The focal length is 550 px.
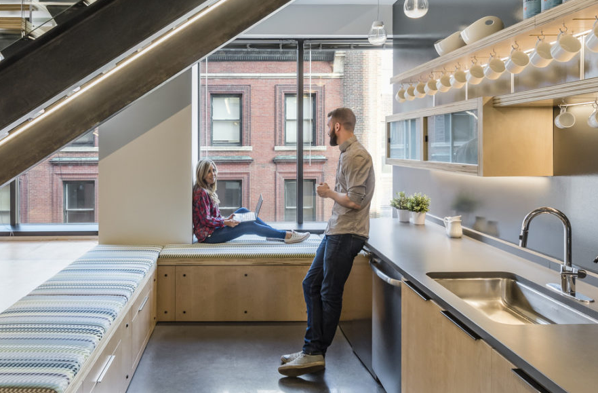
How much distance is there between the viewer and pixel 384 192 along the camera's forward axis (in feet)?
20.1

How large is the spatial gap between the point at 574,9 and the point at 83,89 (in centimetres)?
310

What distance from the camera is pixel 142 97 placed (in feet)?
13.9

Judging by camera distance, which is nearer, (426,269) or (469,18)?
(426,269)

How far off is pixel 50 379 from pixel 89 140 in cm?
376

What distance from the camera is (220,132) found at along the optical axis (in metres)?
5.76

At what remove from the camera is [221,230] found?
5066 mm

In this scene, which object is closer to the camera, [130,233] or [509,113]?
[509,113]

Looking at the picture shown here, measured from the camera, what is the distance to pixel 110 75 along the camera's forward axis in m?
3.85

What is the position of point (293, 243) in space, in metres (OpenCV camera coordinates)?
(-0.06, 0.40, 5.08)

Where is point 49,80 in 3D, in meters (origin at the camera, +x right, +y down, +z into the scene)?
(-1.30, -0.61, 2.74)

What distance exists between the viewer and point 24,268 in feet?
14.6

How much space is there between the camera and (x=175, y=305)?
15.4 ft

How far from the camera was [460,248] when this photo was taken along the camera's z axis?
11.6 feet

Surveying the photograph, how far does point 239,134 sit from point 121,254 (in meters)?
1.95

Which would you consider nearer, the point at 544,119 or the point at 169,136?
the point at 544,119

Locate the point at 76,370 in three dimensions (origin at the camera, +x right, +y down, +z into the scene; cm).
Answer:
(-92, 71, 229)

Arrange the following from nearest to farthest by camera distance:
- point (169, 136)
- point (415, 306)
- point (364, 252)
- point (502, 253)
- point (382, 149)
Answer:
point (415, 306) → point (502, 253) → point (364, 252) → point (169, 136) → point (382, 149)

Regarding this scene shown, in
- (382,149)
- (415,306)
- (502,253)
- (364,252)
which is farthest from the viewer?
(382,149)

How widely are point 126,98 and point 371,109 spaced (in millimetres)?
2902

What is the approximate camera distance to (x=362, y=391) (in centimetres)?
356

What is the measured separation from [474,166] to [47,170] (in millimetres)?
4268

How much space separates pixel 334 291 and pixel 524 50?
5.98 feet
